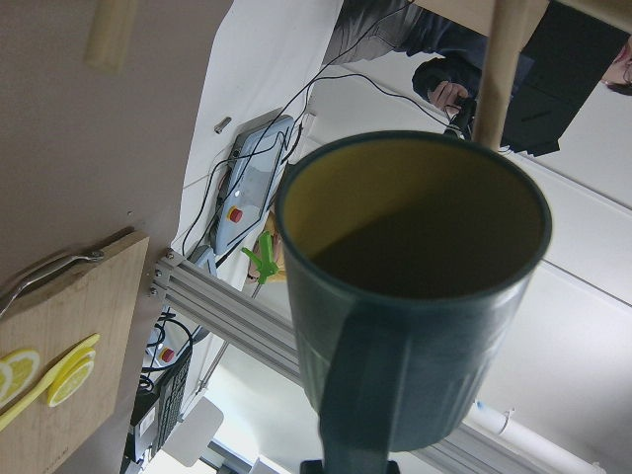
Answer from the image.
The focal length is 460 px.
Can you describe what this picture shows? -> A tilted close-up view shows a dark grey-green mug in front of the camera, with a wooden board decorated with lemon slices, metal framing, cables and control boxes with red buttons around it in a white room.
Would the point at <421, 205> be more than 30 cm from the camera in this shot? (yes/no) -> No.
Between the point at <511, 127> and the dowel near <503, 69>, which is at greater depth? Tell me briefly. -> The point at <511, 127> lies farther out.
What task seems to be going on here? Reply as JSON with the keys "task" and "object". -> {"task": "holding or moving a mug", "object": "mug"}
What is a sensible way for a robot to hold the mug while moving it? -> Grip it firmly by the handle or body and keep it steady so that it doesn't slip or knock into anything.
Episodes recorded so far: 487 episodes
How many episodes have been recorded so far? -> So far, 487 episodes have been recorded.
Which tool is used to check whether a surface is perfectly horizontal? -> A spirit level is used to check whether a surface is horizontal.
